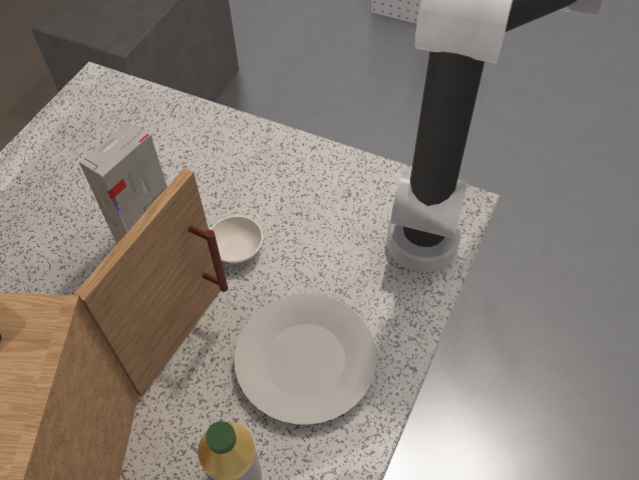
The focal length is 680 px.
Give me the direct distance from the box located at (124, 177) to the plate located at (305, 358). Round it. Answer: About 0.33 meters apart.
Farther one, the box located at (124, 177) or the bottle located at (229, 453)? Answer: The farther one is the box.
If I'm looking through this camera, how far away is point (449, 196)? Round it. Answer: 0.87 meters.
